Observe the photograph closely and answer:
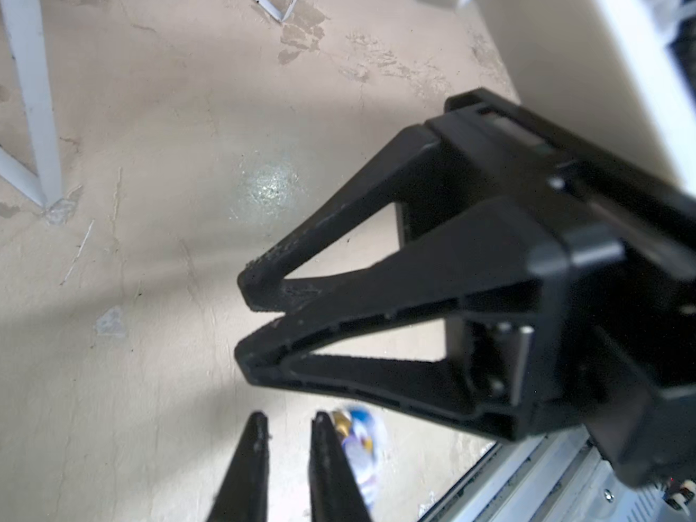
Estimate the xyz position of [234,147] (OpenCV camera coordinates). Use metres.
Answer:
(-0.092, -0.085, 0.269)

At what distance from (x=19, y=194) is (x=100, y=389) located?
11.4 cm

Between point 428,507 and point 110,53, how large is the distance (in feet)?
1.26

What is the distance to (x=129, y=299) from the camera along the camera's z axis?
0.640 ft

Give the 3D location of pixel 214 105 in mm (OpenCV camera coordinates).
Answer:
(-110, -120, 271)

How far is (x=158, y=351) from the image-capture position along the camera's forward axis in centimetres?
19.7

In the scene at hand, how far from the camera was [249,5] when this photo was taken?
334mm

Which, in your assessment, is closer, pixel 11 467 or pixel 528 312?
pixel 528 312

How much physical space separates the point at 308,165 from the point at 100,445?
234 mm

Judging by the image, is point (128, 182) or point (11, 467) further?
point (128, 182)

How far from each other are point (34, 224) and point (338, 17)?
388mm

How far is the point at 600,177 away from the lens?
0.279 ft

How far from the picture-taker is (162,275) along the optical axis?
0.21 meters

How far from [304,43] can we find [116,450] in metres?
0.37

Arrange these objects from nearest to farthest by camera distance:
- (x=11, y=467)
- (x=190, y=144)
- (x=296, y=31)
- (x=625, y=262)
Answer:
(x=625, y=262) < (x=11, y=467) < (x=190, y=144) < (x=296, y=31)

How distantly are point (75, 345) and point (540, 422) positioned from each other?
206 mm

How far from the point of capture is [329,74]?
1.206 ft

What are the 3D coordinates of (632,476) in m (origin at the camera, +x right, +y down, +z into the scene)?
(0.064, 0.045, 0.097)

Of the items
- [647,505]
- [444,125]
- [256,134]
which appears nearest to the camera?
[444,125]

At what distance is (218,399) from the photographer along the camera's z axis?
8.22 inches

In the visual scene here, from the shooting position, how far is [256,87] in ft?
1.00

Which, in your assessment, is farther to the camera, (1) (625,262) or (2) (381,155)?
(2) (381,155)

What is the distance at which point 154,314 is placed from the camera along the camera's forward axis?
0.20 meters
